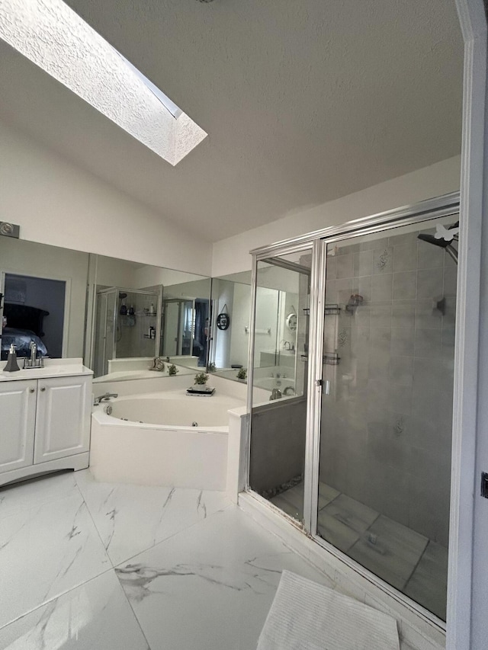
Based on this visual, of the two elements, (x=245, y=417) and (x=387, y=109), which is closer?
(x=387, y=109)

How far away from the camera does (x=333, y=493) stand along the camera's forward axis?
67.9 inches

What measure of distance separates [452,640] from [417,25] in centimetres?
193

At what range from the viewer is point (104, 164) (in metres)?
2.28

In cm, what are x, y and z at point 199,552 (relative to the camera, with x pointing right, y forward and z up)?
(-24, 146, -124)

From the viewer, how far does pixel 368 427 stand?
1903 mm

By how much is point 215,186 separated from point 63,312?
5.78 feet

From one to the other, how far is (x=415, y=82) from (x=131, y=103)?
1.74m

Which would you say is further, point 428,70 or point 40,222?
point 40,222

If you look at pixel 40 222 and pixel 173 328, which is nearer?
pixel 40 222

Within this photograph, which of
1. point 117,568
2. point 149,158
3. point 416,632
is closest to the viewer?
point 416,632

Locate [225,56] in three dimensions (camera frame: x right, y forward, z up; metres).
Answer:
(-0.09, 1.28, 1.28)

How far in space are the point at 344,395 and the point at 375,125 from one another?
167 centimetres

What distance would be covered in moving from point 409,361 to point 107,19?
2.39m

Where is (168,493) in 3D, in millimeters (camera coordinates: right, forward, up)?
(-555, 1989, -1245)

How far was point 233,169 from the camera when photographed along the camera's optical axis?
6.73ft

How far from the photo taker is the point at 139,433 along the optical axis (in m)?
2.09

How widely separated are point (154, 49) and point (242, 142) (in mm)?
639

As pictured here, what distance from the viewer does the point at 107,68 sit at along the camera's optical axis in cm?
174

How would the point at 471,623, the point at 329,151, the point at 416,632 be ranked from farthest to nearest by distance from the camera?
the point at 329,151 → the point at 416,632 → the point at 471,623

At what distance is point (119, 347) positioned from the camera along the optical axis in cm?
281

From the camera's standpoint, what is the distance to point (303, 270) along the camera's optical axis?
1820 mm

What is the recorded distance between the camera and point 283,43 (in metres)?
1.18
